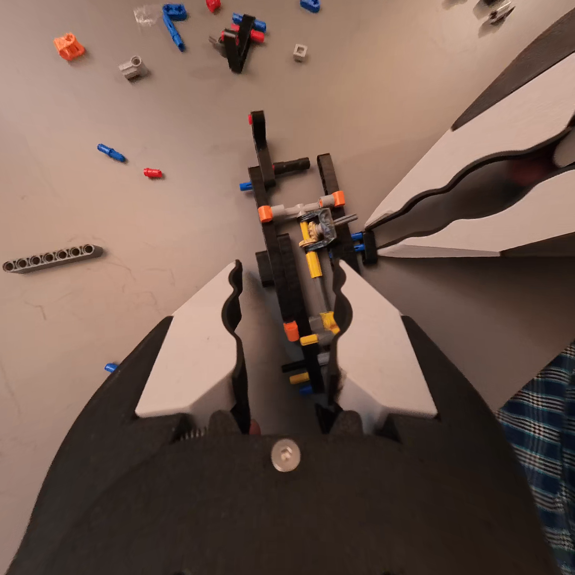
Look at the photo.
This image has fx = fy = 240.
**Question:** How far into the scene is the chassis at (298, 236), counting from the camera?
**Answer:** 16.6 centimetres.

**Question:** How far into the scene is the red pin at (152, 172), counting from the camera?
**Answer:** 15.9 centimetres.

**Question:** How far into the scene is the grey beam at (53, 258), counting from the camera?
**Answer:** 15.6 centimetres.

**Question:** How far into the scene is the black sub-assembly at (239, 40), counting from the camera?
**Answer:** 16.5 centimetres.

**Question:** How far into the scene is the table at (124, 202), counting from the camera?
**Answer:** 16.3 centimetres.

